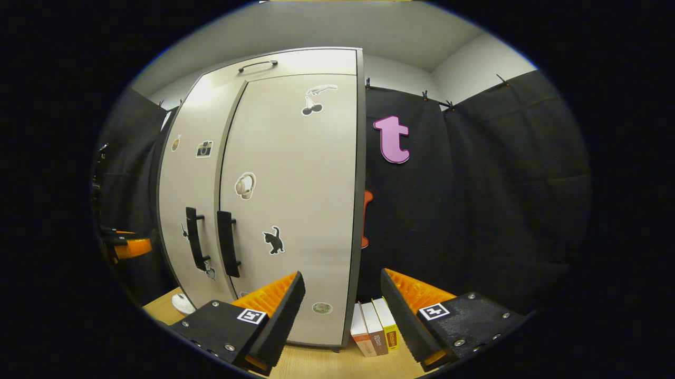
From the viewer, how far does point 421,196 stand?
2.663 feet

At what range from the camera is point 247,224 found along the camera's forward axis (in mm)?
268

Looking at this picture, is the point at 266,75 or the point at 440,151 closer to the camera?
the point at 266,75

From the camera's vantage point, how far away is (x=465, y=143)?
0.748 meters

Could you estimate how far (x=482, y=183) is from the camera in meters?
0.651

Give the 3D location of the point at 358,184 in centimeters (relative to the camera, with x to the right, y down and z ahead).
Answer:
(3.3, -1.8, 27.8)

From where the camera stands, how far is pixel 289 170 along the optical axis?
0.274 meters

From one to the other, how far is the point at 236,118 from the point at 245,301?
1.177ft

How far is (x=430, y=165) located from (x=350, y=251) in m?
0.796

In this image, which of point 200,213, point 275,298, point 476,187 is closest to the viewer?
point 275,298

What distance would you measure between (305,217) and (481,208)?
894 millimetres

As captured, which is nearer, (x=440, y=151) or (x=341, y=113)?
(x=341, y=113)

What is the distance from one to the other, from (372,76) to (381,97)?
294 mm

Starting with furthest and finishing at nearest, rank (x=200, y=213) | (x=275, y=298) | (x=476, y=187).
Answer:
1. (x=476, y=187)
2. (x=200, y=213)
3. (x=275, y=298)

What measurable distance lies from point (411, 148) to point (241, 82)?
851 mm

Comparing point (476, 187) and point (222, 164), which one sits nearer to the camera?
point (222, 164)

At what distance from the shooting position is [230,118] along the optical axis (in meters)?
0.265

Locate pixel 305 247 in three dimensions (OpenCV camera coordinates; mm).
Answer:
(-57, 106, 273)

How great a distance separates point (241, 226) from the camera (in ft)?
0.878

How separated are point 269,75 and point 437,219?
3.290 feet

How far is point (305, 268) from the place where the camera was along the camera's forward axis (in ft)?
0.895

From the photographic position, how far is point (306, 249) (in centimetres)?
27.3

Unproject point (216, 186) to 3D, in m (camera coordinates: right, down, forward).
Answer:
(-0.234, -0.016, 0.260)
